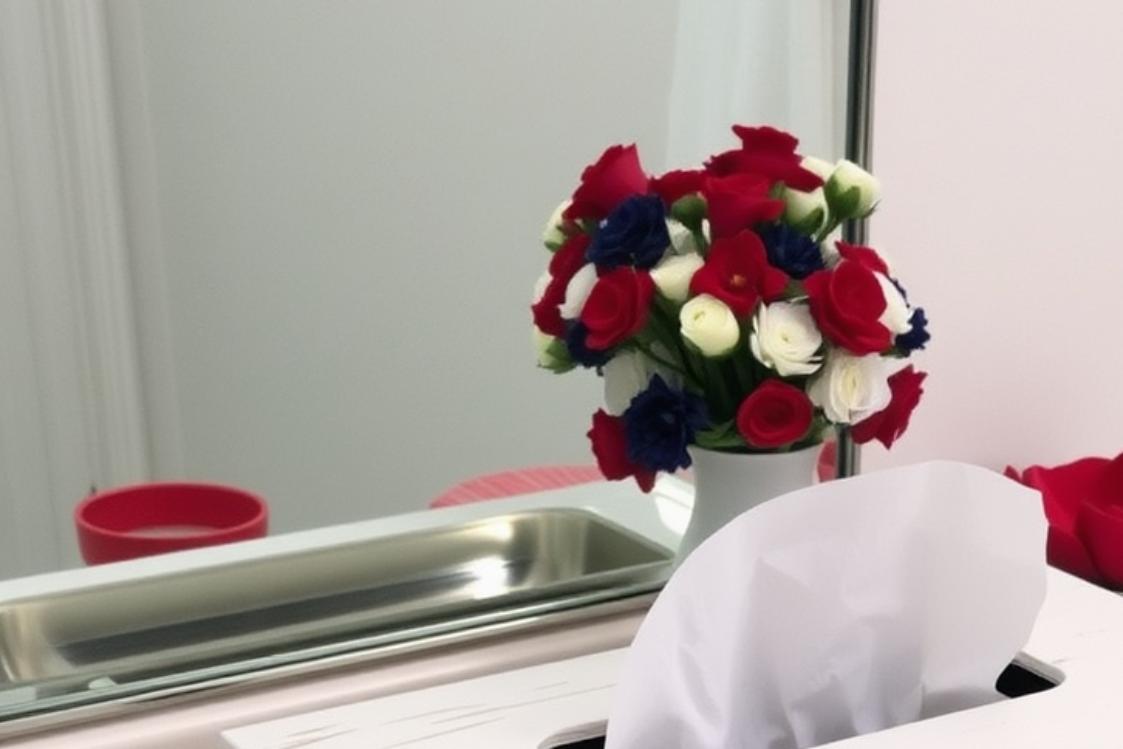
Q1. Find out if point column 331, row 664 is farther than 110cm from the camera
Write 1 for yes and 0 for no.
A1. 0

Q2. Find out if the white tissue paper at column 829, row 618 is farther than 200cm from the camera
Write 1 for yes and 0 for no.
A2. 0

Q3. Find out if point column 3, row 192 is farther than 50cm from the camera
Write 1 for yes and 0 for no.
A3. 1

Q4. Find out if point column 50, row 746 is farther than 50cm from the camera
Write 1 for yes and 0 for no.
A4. 1

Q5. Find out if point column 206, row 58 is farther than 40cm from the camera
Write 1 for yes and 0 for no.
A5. 1

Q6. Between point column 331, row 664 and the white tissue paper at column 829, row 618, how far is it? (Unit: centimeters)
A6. 14.3

